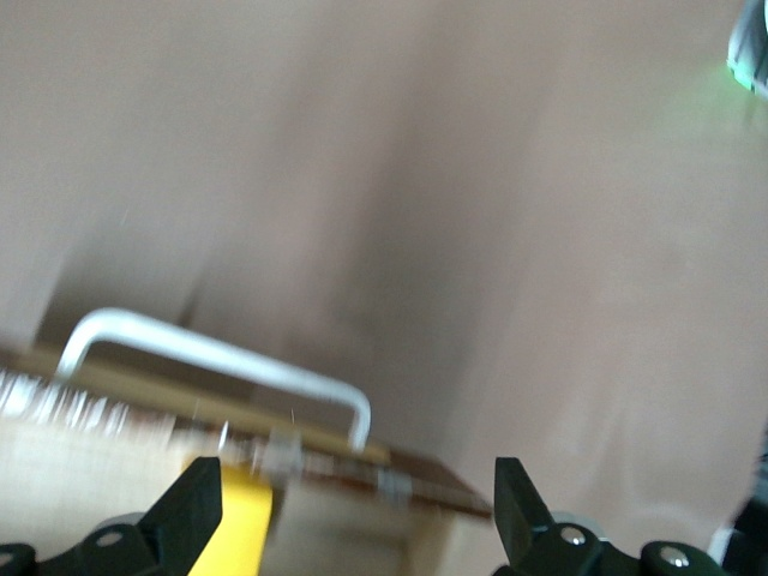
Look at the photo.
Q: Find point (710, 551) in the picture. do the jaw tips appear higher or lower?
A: higher
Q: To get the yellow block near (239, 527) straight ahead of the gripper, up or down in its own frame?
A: down
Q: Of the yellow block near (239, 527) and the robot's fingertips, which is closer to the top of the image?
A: the robot's fingertips
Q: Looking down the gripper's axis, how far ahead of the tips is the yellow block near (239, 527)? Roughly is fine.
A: 10 centimeters
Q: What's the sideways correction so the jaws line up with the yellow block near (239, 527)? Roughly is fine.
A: left by 8 centimeters
